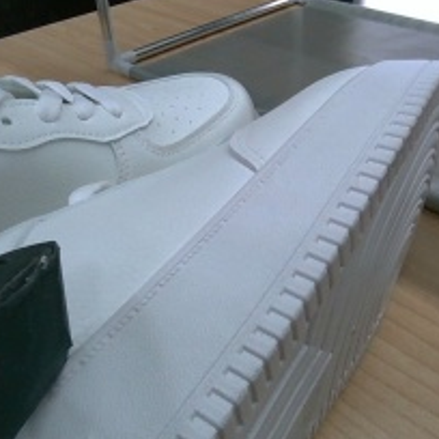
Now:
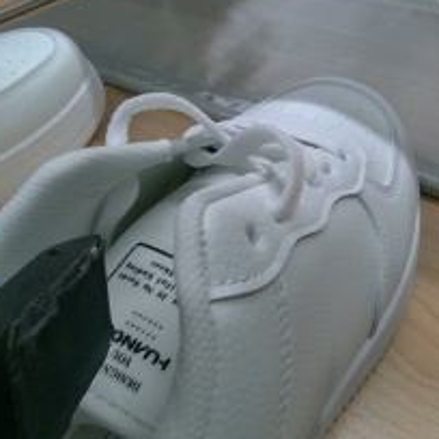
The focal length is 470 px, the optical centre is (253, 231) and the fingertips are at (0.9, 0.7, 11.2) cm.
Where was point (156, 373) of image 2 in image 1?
out of view
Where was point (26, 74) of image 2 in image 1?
[204, 124]
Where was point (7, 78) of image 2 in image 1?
[185, 127]
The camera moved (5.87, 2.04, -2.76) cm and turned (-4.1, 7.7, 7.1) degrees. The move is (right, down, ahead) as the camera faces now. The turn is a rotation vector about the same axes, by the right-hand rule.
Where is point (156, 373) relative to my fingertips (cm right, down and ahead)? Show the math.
Match in image 1: out of view, so can't triangulate
Depth ≈ 11.4 cm
Right of the camera = (x − centre x) × depth ÷ focal length = (156 − 253) × 11.4 ÷ 470 = -2.4 cm
Down from the camera = (y − centre y) × depth ÷ focal length = (373 − 231) × 11.4 ÷ 470 = 3.4 cm
From the fingertips = (right, down, depth) − fingertips = (-2.4, 3.4, 11.4) − (0.9, 0.7, 11.2) = (-3.3, 2.7, 0.2) cm
Between the fingers? no
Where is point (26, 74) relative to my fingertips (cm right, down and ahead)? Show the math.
Match in image 1: (204, 124)
Lens distortion: small
With the camera's turn undone = (204, 124) rotated by (4.1, -7.7, -7.1) degrees = (122, 96)
Shift in x = 122 − 26 = 96 px
Pixels from centre = 122 − 253 = -131 px
Depth = (focal length × move right − pixels from centre × move ahead) ÷ shift = (470 × 5.87 − (-131) × (-2.76)) ÷ 96 = (2758.9 − 361.56) ÷ 96 = 2397.34 ÷ 96 = 25.0 cm
Right of the camera ≈ -12.1 cm
Down from the camera ≈ -8.5 cm
From the fingertips = (right, down, depth) − fingertips = (-12.1, -8.5, 25.0) − (0.9, 0.7, 11.2) = (-13.0, -9.2, 13.8) cm
Between the fingers? no
